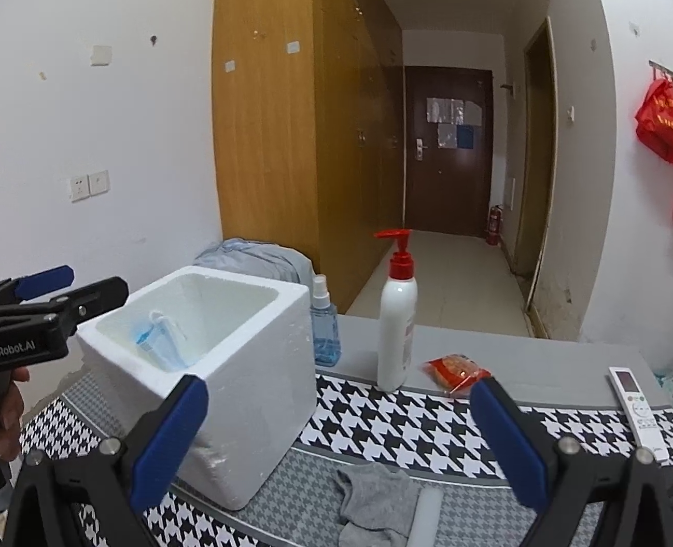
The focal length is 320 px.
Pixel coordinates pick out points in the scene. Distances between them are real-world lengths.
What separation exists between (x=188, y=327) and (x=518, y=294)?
2.446 meters

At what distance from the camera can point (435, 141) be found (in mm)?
3350

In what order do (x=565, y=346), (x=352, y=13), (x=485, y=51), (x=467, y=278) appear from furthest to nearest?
(x=485, y=51)
(x=467, y=278)
(x=352, y=13)
(x=565, y=346)

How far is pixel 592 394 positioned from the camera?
0.316m

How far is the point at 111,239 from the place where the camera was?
40.15 inches

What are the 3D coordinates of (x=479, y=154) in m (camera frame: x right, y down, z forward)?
(1.637, -1.387, 3.219)

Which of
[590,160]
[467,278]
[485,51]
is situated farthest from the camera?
[485,51]

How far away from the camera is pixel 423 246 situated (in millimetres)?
3259

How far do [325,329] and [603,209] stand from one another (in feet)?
4.154

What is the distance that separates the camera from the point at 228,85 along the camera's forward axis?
1.339m

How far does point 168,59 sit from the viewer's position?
1.061 meters

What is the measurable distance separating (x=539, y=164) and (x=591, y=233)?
1.392m

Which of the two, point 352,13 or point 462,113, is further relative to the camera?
point 462,113

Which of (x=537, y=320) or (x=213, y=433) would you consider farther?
(x=537, y=320)

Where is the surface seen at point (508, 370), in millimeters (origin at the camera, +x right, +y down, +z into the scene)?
(248, 138, 393)

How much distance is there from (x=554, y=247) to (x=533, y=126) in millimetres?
1179

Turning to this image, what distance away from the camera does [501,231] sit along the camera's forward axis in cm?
325.1

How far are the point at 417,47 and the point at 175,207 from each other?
3.332m

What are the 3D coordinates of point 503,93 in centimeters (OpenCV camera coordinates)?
(188.1, -207.4, 282.5)

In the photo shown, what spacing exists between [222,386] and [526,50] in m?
2.918

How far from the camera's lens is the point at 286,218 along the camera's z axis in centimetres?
152.2

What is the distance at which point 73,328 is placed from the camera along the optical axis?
0.387 feet

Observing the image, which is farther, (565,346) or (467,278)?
(467,278)
